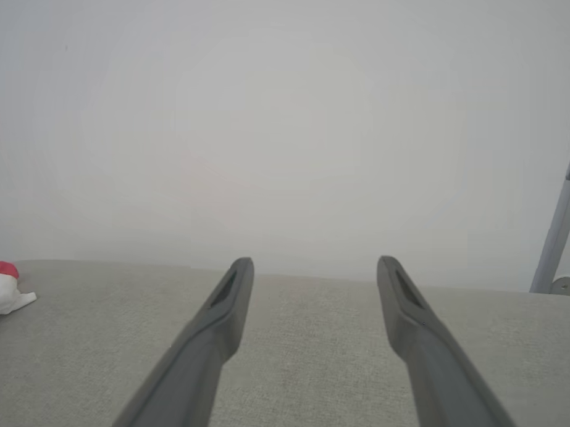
**Question:** Which is nearer to us in this shot, the surface at (502, 100) or the surface at (446, 241)?
**Answer:** surface at (502, 100)

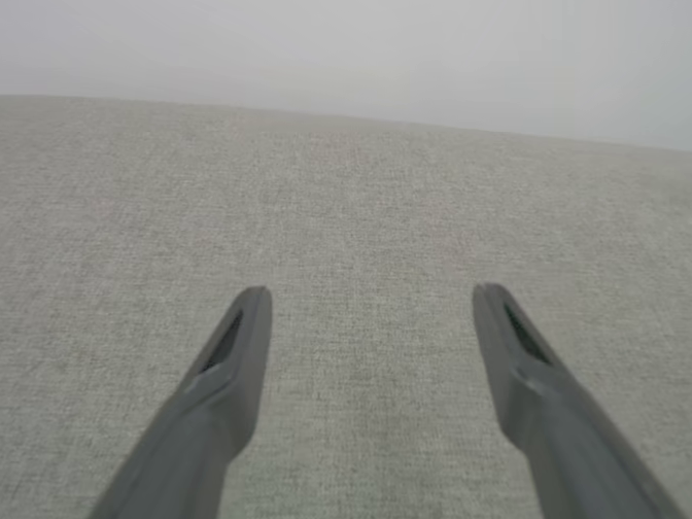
**Question:** Which is nearer to us in this shot, the surface at (452, 430) or the surface at (289, 129)?
**Answer:** surface at (452, 430)

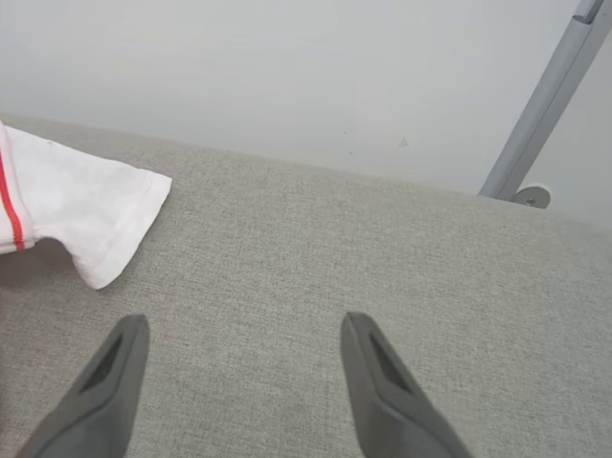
**Question:** Which is nearer to us in this shot, the surface at (568, 143) or the surface at (467, 321)?
**Answer:** surface at (467, 321)

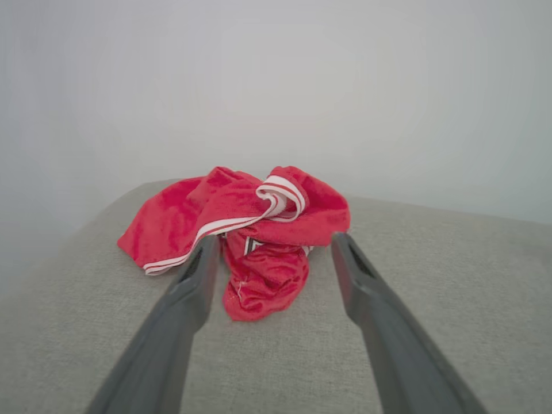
**Question:** Which is nearer to us in this shot, the surface at (271, 107) or the garment at (245, 229)?
**Answer:** garment at (245, 229)

